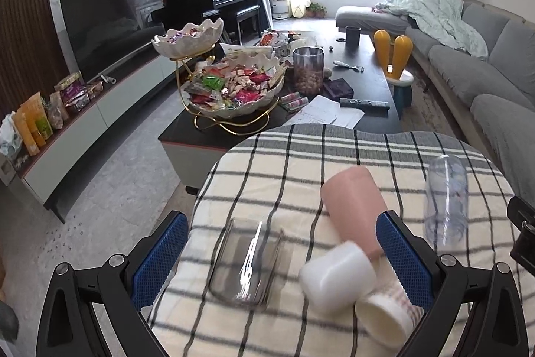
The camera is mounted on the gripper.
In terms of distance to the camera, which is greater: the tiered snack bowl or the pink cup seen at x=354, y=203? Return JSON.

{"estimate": "tiered snack bowl"}

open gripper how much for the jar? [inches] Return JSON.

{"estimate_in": 3.6}

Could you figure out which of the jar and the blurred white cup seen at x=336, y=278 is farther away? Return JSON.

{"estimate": "jar"}

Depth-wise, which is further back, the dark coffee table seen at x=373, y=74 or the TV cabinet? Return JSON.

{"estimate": "TV cabinet"}

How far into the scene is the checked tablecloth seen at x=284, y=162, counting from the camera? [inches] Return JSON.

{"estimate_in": 15.0}

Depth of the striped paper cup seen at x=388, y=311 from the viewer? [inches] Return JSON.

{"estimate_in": 5.7}

